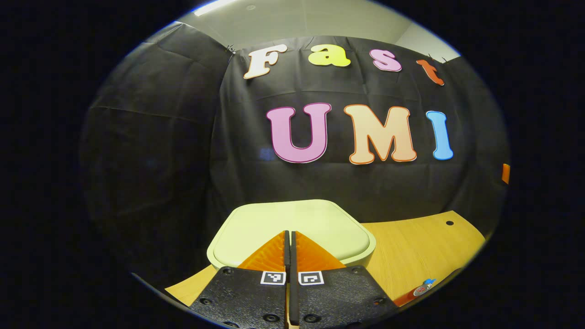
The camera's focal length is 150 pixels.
Input: Less than 0.4 meters from the camera: is that where the spot at (x=280, y=117) is? Write 1 for yes and 0 for no.
Output: 0
Input: Estimate depth: the spot at (x=297, y=176).
Output: 0.660 meters.
Input: distance from the spot at (x=280, y=117) to the spot at (x=297, y=176)?
Output: 0.321 meters.
